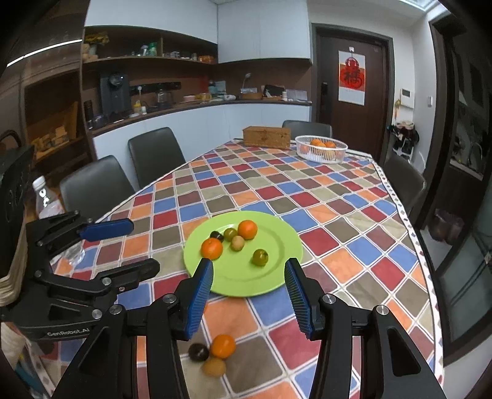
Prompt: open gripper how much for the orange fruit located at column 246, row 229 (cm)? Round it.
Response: 4 centimetres.

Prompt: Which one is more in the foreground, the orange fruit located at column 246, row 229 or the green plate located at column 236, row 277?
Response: The green plate.

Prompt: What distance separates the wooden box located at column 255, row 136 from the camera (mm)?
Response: 964 millimetres.

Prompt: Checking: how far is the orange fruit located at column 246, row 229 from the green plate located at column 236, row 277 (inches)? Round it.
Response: 4 inches.

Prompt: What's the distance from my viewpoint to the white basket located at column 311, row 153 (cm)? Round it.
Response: 81 centimetres.

